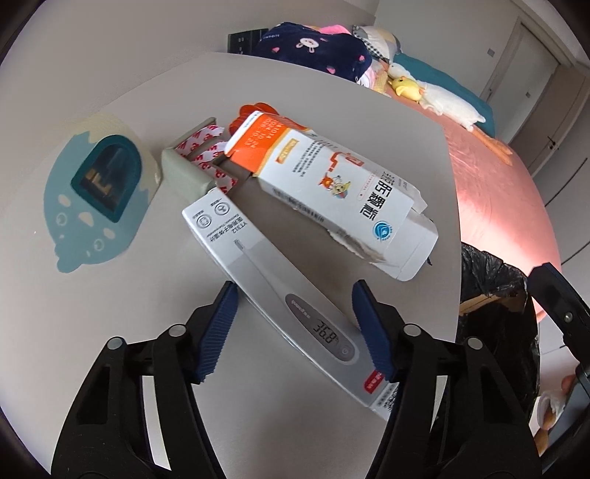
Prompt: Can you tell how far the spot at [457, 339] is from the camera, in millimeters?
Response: 405 millimeters.

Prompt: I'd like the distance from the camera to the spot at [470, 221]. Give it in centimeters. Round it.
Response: 71 centimeters.

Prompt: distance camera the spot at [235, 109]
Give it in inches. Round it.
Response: 9 inches.

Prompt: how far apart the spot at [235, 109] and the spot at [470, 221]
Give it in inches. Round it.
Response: 36 inches.

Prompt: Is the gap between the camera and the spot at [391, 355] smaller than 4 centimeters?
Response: Nope.

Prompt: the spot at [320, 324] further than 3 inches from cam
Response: Yep.

